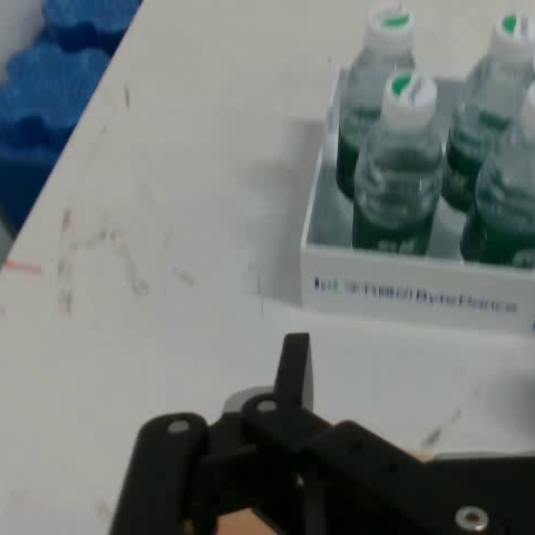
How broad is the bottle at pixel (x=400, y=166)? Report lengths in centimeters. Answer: Approximately 5.3 cm.
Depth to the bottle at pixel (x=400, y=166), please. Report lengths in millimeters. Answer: Approximately 424 mm.
